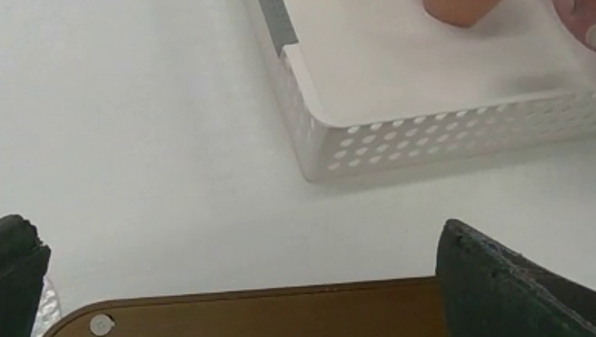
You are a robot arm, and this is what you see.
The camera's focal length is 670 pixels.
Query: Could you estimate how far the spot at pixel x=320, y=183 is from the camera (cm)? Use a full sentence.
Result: The distance between the lens and the spot at pixel x=320, y=183 is 45.7 cm.
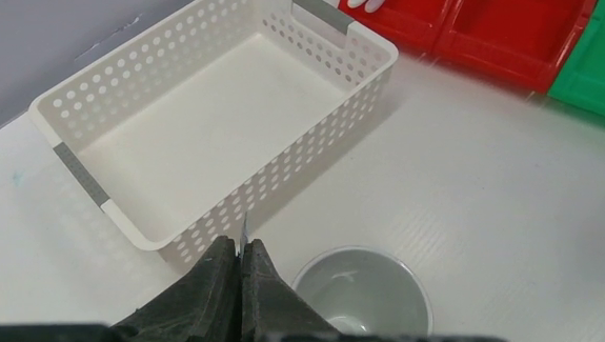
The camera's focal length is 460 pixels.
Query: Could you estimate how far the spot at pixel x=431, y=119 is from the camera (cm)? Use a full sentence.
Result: The distance between the lens and the spot at pixel x=431, y=119 is 50.1 cm.
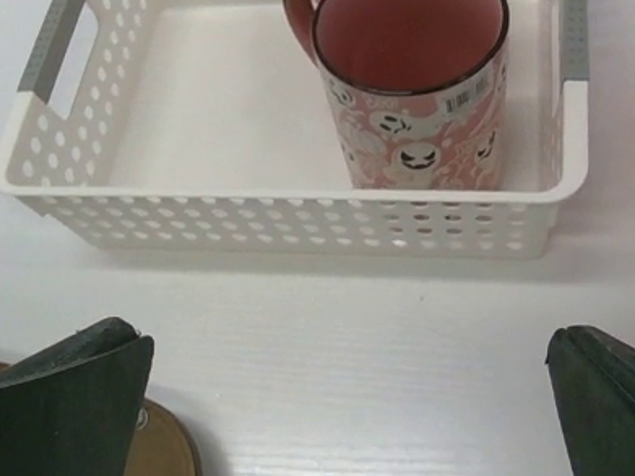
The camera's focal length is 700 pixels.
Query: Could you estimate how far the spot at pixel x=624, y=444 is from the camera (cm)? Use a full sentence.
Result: The distance between the lens and the spot at pixel x=624, y=444 is 10.6 cm.
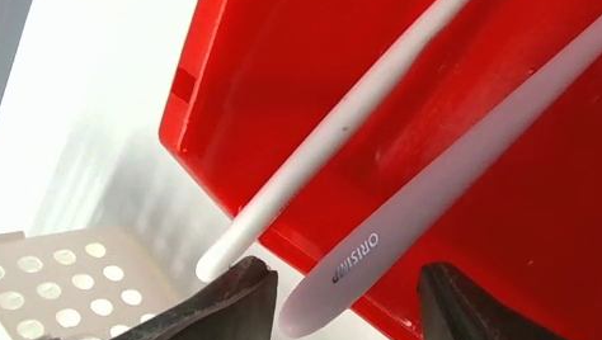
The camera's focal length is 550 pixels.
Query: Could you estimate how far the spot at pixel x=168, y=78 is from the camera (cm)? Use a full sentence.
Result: The distance between the lens and the spot at pixel x=168, y=78 is 25.4 cm.
